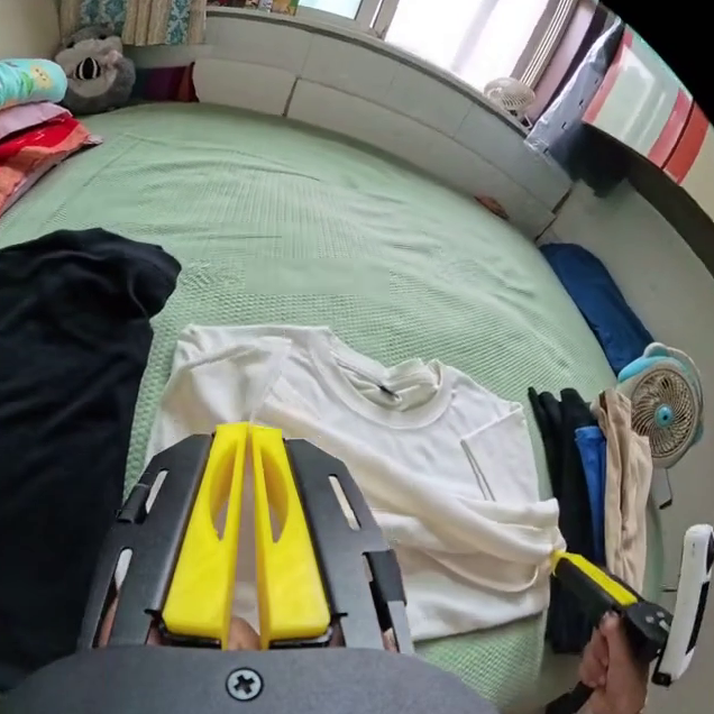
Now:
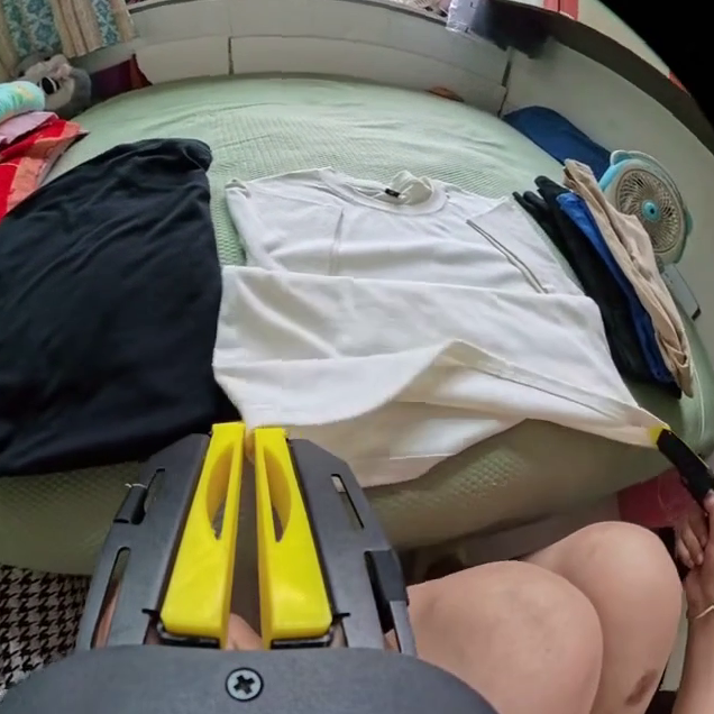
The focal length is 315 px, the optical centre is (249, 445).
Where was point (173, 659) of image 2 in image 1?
on the gripper
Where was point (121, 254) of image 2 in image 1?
[4, 455]
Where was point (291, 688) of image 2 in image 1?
on the gripper
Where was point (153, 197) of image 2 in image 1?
[69, 353]
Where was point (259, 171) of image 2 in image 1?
[238, 306]
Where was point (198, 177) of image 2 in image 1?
[134, 336]
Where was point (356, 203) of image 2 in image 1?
[336, 400]
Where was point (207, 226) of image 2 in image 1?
[119, 433]
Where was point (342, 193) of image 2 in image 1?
[326, 379]
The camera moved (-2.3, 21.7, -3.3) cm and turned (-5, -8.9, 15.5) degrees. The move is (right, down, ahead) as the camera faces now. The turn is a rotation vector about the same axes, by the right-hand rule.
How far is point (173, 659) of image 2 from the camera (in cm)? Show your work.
In image 1: it moves with the camera, so can't triangulate
Depth ~ 5.0 cm
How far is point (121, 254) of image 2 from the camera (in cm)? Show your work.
In image 1: (4, 455)
Lens distortion: too large to triangulate
Depth ~ 25.5 cm
